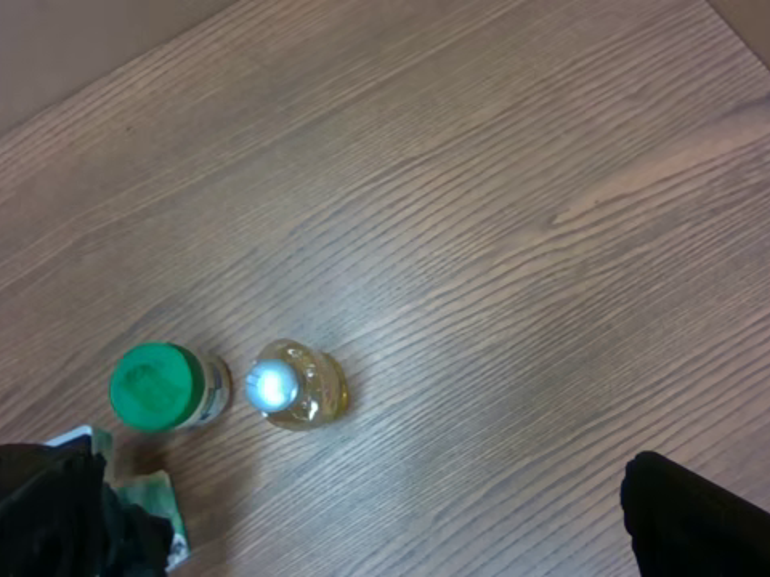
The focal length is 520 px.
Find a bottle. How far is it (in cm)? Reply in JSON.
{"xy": [295, 387], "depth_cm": 37.2}
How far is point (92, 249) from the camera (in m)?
0.504
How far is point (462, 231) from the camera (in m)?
0.477
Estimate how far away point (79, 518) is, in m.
0.083
